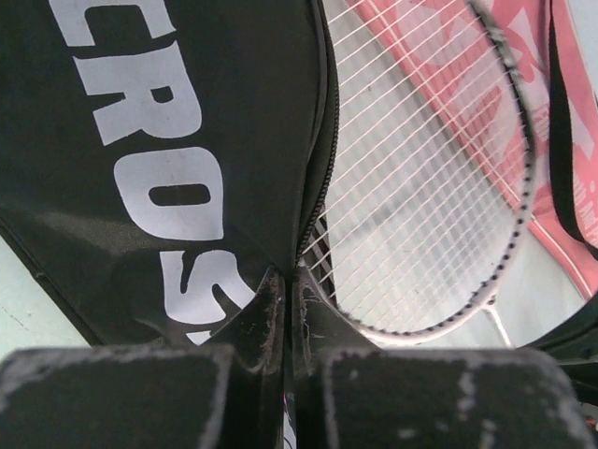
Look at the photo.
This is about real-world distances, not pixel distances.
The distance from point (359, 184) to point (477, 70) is 14 cm.
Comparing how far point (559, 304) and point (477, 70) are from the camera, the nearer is point (477, 70).
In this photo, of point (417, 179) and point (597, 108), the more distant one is point (597, 108).
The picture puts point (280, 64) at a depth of 18 cm.
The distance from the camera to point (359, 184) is 33 cm.
